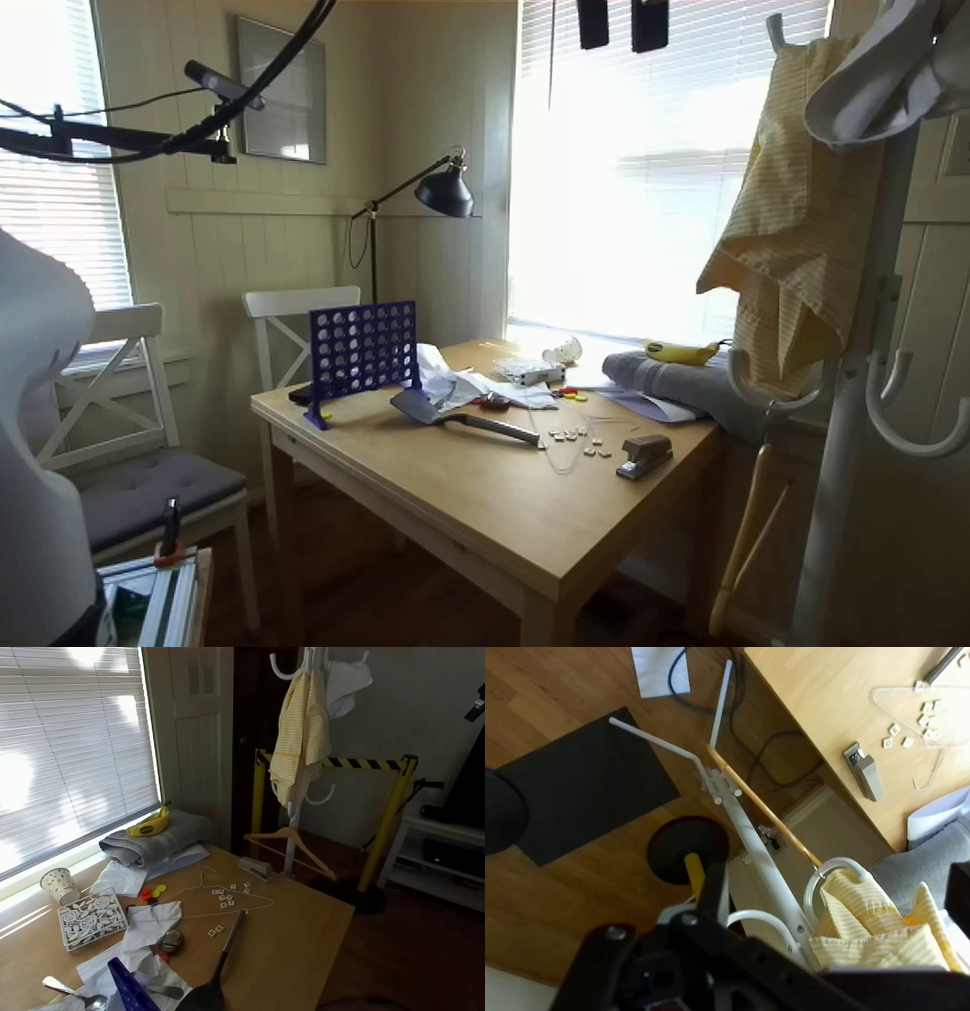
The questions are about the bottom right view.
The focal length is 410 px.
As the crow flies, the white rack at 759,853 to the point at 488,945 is 147.5 centimeters.
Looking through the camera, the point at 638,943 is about 11.1 centimeters away.
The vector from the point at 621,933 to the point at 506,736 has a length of 143.1 centimeters.
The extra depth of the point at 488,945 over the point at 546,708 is 44.7 centimeters.
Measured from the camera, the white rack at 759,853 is 80.7 centimeters away.
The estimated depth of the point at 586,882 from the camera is 172.4 centimeters.
